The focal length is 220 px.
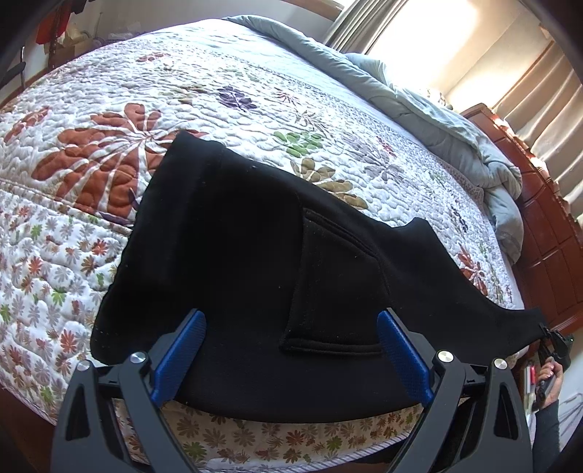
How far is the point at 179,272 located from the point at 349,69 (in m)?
1.098

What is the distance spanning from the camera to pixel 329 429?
0.120m

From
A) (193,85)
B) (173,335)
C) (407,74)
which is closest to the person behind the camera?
(173,335)

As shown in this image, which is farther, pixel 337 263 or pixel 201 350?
pixel 337 263

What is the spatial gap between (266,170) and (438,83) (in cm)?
245.9

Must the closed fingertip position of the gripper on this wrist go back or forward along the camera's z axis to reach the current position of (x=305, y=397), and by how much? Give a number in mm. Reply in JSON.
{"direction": "back", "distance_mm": 26}

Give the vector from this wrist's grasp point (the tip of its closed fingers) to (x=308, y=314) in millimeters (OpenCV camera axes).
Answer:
(10, 5, 0)

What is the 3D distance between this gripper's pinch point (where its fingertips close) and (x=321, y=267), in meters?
0.034

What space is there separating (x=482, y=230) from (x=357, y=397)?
82.6cm

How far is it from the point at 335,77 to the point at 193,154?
1.026 m

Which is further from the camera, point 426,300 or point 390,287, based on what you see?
point 426,300

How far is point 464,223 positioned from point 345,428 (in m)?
0.605

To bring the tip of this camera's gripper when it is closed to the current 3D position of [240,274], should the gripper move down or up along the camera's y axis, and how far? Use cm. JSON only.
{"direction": "up", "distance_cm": 2.0}

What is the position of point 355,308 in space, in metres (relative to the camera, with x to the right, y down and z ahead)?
(0.047, 0.044, 0.154)

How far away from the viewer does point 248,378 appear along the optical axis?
9.8 centimetres

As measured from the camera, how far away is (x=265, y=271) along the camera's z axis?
0.423 ft

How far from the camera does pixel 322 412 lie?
0.103 meters

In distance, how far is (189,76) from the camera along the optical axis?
0.872ft

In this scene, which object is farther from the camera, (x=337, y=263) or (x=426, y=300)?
(x=426, y=300)

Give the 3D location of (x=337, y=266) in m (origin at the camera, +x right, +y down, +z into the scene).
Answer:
(0.033, 0.013, 0.157)

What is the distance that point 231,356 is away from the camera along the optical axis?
10.1cm

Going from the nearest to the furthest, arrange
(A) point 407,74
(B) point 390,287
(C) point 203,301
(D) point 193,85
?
(C) point 203,301 → (B) point 390,287 → (D) point 193,85 → (A) point 407,74

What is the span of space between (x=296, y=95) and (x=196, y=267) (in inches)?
18.35

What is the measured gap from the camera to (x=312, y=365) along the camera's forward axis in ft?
0.389

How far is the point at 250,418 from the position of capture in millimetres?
87

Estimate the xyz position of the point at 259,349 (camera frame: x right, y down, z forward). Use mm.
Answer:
(-17, 54, 110)

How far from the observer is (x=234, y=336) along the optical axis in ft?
0.354
